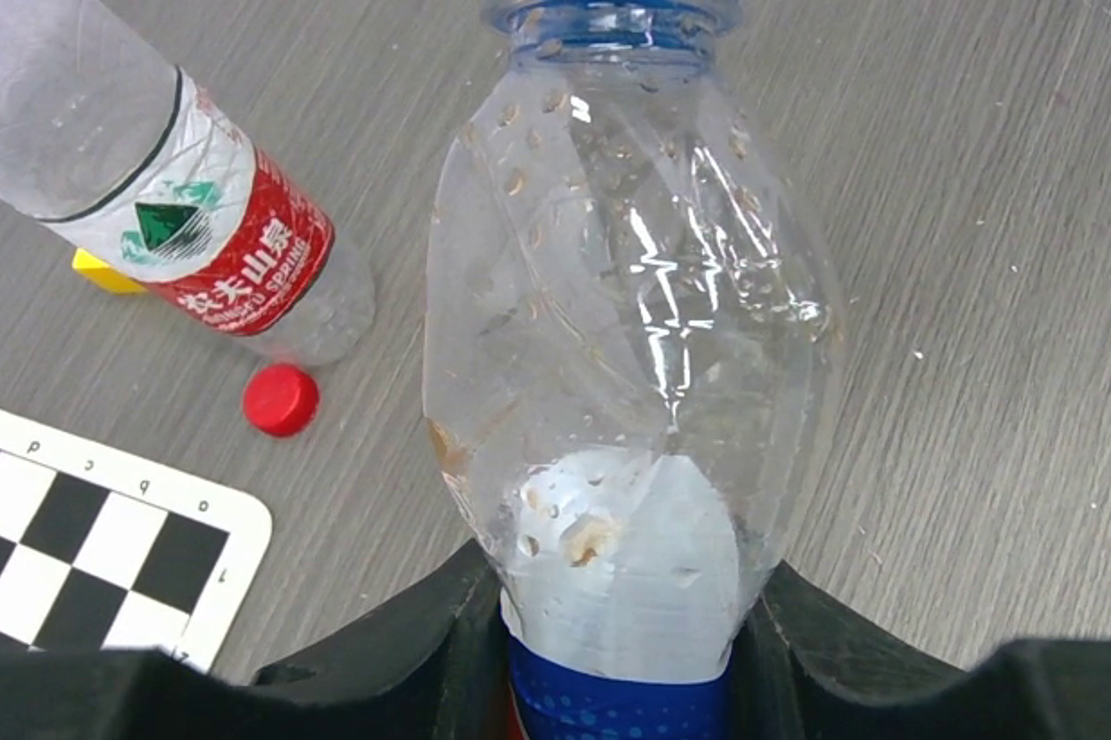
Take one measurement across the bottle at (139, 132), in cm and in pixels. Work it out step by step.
Real size ≈ 6.4 cm
Edge pixels: (69, 239), (181, 69)
Size in the image = √((181 − 69)² + (239 − 69)²) = 204 px
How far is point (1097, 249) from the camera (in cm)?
28.5
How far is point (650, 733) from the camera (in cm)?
9.1
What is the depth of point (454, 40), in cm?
40.3
